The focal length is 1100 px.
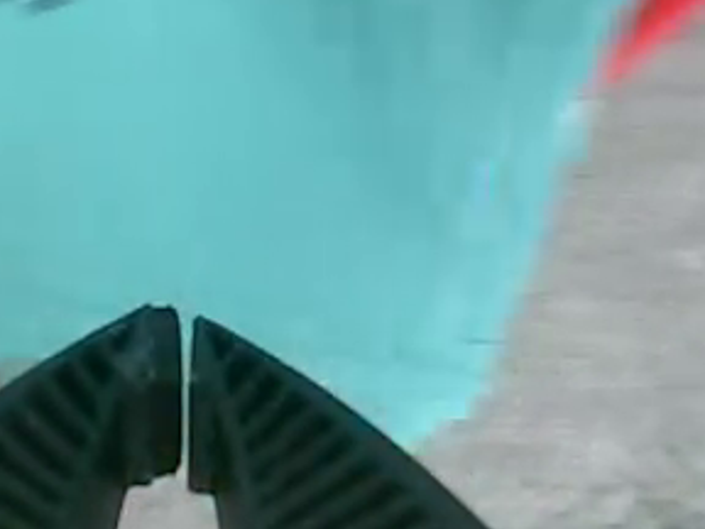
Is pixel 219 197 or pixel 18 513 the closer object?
pixel 18 513

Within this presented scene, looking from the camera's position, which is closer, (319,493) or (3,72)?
(319,493)

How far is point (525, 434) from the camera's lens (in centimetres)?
26.8

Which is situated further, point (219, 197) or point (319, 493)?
point (219, 197)

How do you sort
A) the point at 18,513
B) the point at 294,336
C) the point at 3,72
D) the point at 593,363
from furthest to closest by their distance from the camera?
the point at 593,363
the point at 294,336
the point at 3,72
the point at 18,513

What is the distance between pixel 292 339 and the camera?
7.76 inches

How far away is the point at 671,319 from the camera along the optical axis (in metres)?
0.264

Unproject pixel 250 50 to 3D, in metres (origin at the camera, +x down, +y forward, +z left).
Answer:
(-0.035, 0.178, 0.017)

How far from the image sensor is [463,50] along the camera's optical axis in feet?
0.583

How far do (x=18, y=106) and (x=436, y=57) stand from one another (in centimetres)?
6.9

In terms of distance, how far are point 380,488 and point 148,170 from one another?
9.5cm

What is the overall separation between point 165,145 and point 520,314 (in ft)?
0.348

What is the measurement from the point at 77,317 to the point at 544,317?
0.371 feet

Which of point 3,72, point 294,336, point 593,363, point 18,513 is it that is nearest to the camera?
point 18,513

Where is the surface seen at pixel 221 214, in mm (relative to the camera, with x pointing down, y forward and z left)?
(-9, 188, 22)

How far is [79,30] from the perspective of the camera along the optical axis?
173mm

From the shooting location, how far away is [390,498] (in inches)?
4.05

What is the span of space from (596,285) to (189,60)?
12.0cm

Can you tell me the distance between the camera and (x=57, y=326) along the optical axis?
0.630 feet

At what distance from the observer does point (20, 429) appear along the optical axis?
0.109 m

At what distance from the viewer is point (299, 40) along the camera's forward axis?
178mm

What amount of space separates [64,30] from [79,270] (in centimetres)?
4.2

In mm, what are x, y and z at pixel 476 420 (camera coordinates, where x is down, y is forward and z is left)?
(36, 265, -28)
